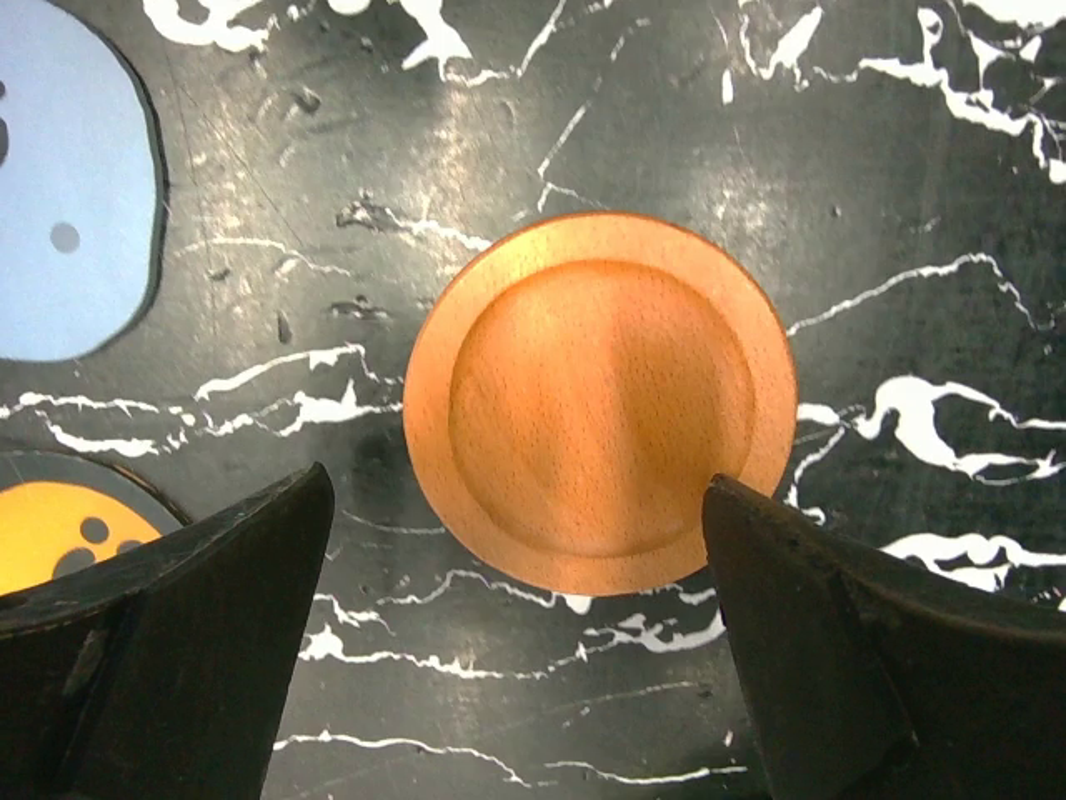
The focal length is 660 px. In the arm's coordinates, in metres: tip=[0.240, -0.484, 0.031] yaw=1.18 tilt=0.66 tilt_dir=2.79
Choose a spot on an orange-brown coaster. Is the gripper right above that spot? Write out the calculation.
Orange-brown coaster: pixel (600, 400)
Going straight down, the gripper lands at: (512, 487)
Error right in the picture ≈ 0.019 m
Error up in the picture ≈ 0.020 m
Picture right, in the arm's axes = (cos(yaw), sin(yaw)) = (cos(1.18), sin(1.18)) = (0.381, 0.925)
Picture up, in the arm's axes = (-sin(yaw), cos(yaw)) = (-0.925, 0.381)
Move = error right · picture right + error up · picture up = 0.019 · (0.381, 0.925) + 0.020 · (-0.925, 0.381) = (-0.011, 0.025) m
Target = tip + move = (0.240, -0.484) + (-0.011, 0.025) = (0.229, -0.459) m
Distance to move = √((-0.011)² + 0.025²) = 0.027 m
Lined up (within 0.02 m)? 0.027 ≥ 0.02, so no
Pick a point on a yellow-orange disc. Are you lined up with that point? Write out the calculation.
Yellow-orange disc: pixel (50, 534)
Going straight down, the gripper lands at: (512, 487)
Error right in the picture ≈ -0.123 m
Error up in the picture ≈ -0.020 m
Picture right, in the arm's axes = (cos(yaw), sin(yaw)) = (cos(1.18), sin(1.18)) = (0.381, 0.925)
Picture up, in the arm's axes = (-sin(yaw), cos(yaw)) = (-0.925, 0.381)
Move = error right · picture right + error up · picture up = -0.123 · (0.381, 0.925) + (-0.020) · (-0.925, 0.381) = (-0.028, -0.121) m
Target = tip + move = (0.240, -0.484) + (-0.028, -0.121) = (0.212, -0.605) m
Distance to move = √((-0.028)² + (-0.121)²) = 0.124 m
Lined up (within 0.02 m)? 0.124 ≥ 0.02, so no
